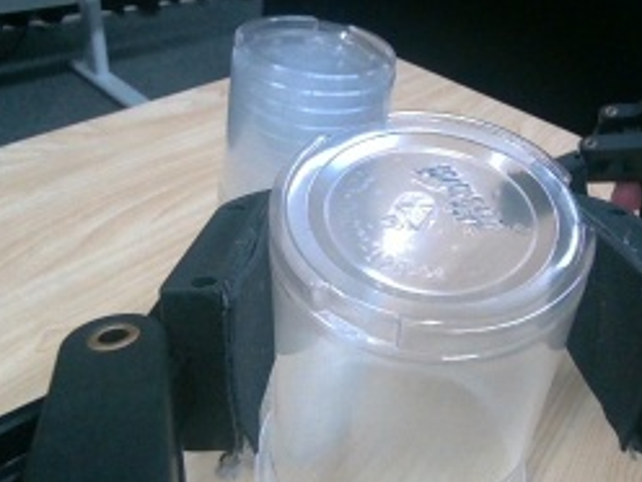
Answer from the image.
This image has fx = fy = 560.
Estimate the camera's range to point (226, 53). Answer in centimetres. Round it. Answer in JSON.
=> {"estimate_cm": 208}
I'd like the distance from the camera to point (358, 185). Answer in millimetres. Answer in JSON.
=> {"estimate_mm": 92}
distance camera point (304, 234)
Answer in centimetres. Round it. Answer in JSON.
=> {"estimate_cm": 8}
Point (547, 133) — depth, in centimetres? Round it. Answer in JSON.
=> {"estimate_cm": 56}
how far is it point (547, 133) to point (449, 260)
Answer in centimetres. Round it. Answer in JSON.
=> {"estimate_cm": 54}
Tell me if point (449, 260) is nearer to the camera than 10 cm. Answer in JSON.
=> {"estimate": true}
